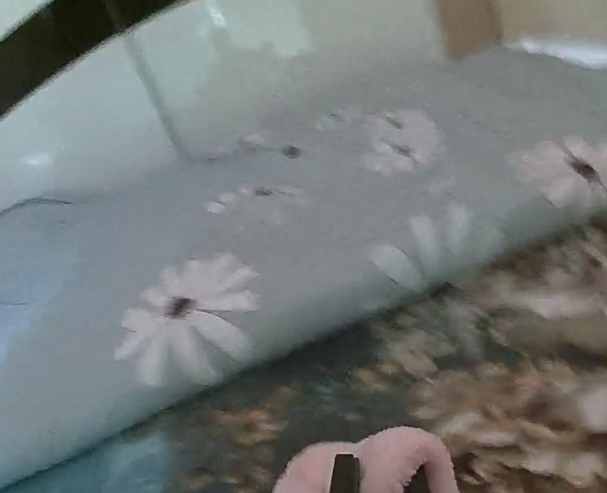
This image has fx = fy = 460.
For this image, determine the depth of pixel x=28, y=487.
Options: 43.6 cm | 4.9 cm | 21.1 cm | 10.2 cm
43.6 cm
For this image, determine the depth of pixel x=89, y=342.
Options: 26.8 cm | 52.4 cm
52.4 cm
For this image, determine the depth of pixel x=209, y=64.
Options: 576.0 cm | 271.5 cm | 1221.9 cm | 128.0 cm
128.0 cm
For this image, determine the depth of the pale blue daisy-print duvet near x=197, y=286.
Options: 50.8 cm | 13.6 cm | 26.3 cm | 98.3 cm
50.8 cm
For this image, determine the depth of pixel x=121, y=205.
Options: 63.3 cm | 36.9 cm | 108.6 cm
108.6 cm
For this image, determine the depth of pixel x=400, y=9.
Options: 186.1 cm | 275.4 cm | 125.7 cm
125.7 cm
